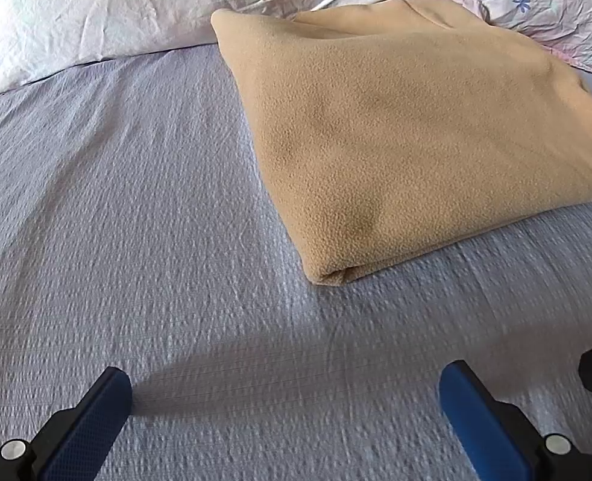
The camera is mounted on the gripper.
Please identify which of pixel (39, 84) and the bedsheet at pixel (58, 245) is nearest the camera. bedsheet at pixel (58, 245)
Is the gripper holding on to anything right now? No, nothing
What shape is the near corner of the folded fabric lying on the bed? It comes to a slightly rounded point.
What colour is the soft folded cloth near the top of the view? The folded cloth is tan.
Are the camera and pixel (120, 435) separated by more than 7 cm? yes
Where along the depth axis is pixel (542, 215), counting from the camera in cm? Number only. 16.5
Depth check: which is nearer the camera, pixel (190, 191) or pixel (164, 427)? pixel (164, 427)
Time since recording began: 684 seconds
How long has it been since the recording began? 684 seconds
